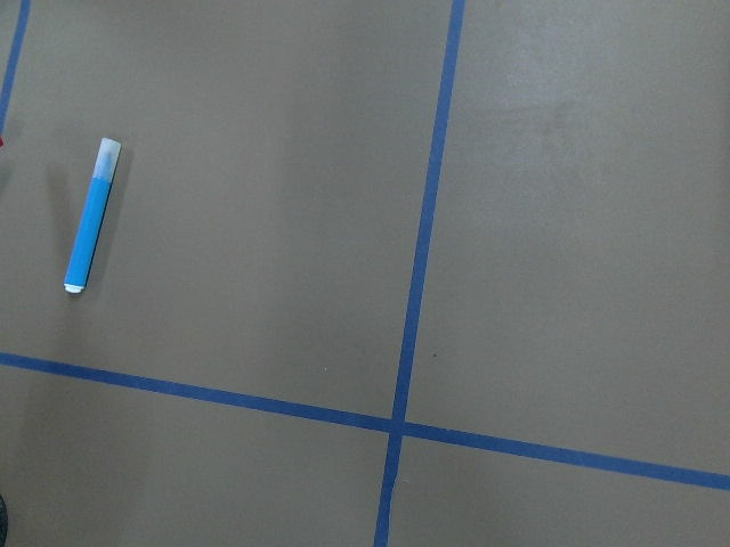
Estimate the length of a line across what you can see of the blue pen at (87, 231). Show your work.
True size: about 13.2 cm
Edges: (72, 291), (111, 140)
Size in pixels = sqrt((111 - 72)^2 + (291 - 140)^2) = 156 px
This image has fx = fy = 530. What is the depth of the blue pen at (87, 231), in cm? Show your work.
Distance = focal length * true size / size in pixels = 530 * 13.2 / 156 = 44.8 cm
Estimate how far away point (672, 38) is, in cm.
40.1
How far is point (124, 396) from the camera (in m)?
0.43
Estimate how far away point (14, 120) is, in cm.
47.9
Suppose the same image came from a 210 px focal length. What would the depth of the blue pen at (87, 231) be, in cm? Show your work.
Distance = focal length * true size / size in pixels = 210 * 13.2 / 156 = 17.8 cm
